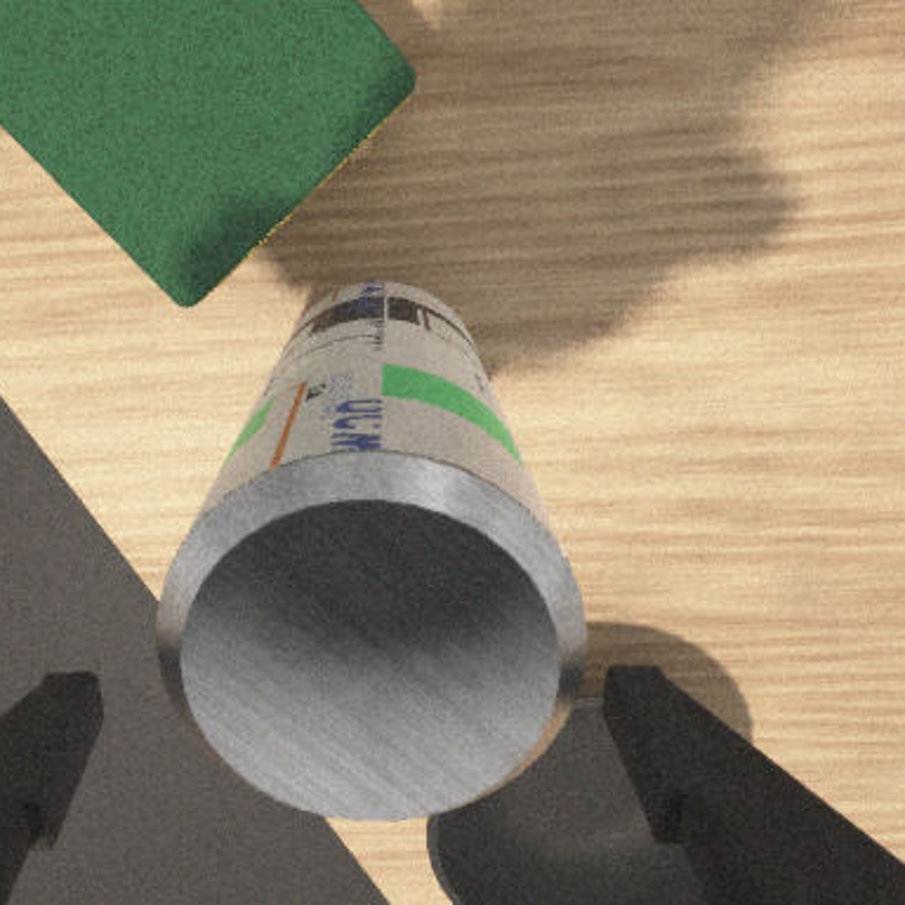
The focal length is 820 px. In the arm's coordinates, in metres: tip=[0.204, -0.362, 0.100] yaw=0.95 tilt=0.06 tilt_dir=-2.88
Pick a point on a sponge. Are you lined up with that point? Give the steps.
Sponge: pixel (175, 109)
Where the gripper would land: (370, 419)
Error right in the picture ≈ -0.039 m
Error up in the picture ≈ 0.077 m
Picture right, in the arm's axes = (cos(yaw), sin(yaw)) = (cos(0.95), sin(0.95)) = (0.582, 0.813)
Picture up, in the arm's axes = (-sin(yaw), cos(yaw)) = (-0.813, 0.582)
Move = error right · picture right + error up · picture up = -0.039 · (0.582, 0.813) + 0.077 · (-0.813, 0.582) = (-0.085, 0.013) m
Target = tip + move = (0.204, -0.362) + (-0.085, 0.013) = (0.119, -0.349) m
Distance to move = √((-0.085)² + 0.013²) = 0.086 m
Lined up (within 0.02 m)? 0.086 ≥ 0.02, so no
